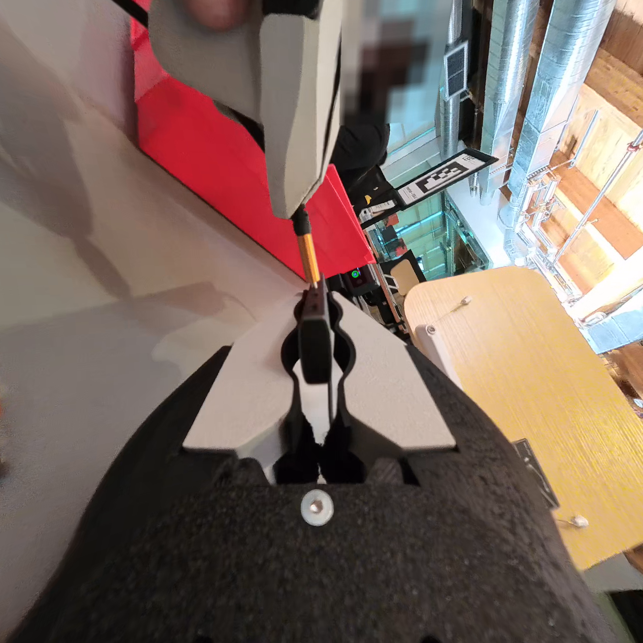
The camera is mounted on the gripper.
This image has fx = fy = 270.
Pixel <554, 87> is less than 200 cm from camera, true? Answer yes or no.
No.
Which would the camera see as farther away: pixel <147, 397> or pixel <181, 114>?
pixel <181, 114>
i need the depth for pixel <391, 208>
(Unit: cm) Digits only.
104
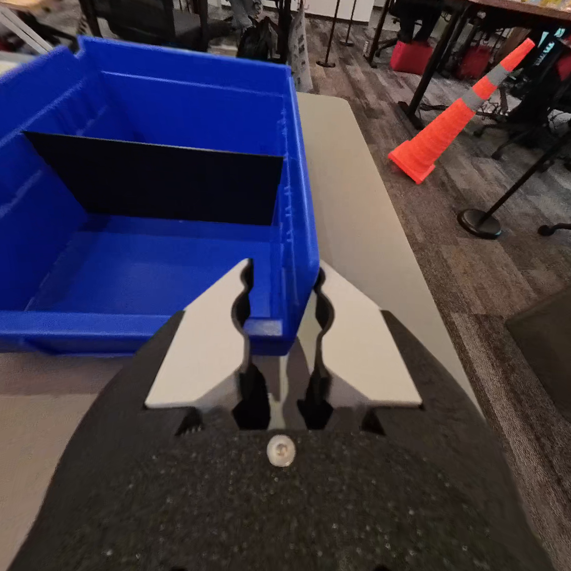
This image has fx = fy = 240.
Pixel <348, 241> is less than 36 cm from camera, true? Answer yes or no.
Yes.
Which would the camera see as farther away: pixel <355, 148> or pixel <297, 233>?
pixel <355, 148>
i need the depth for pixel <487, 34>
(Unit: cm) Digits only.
338
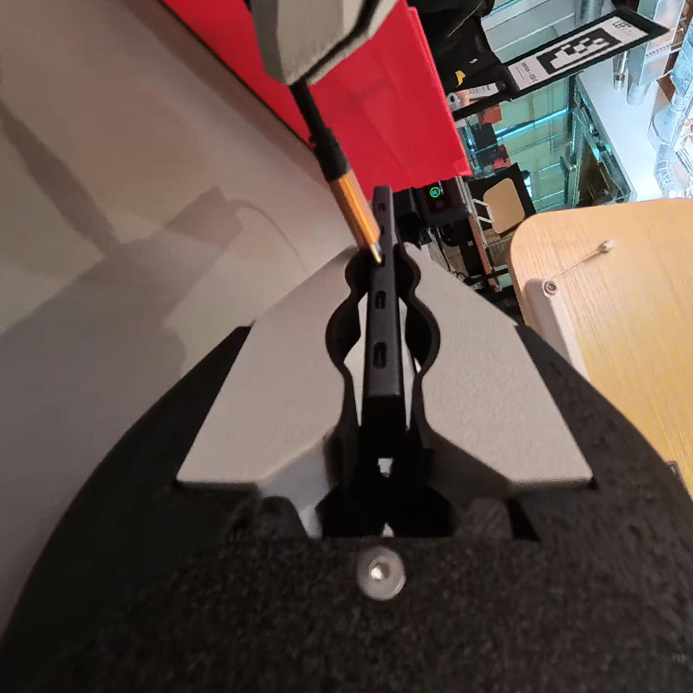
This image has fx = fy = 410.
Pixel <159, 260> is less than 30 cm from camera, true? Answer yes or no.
Yes.
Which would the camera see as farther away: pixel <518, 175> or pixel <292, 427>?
pixel <518, 175>
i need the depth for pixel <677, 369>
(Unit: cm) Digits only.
32
